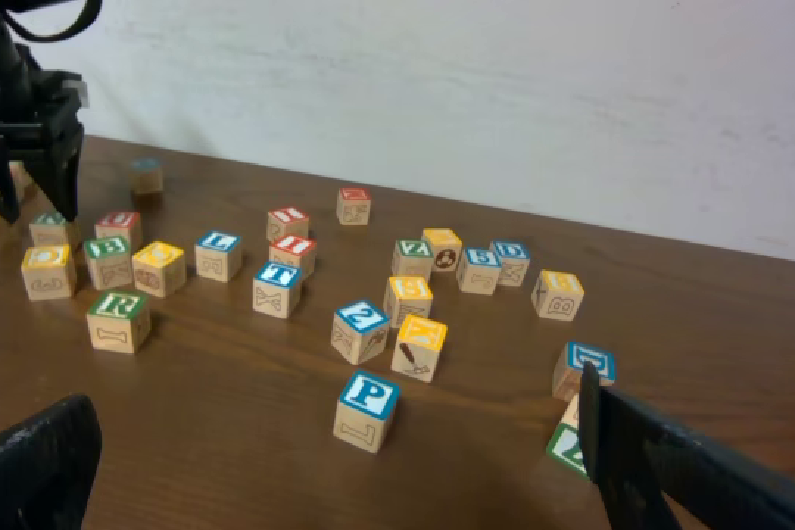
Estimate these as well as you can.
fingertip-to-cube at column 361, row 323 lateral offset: Right: 0.016 metres
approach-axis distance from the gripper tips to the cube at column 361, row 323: 0.214 metres
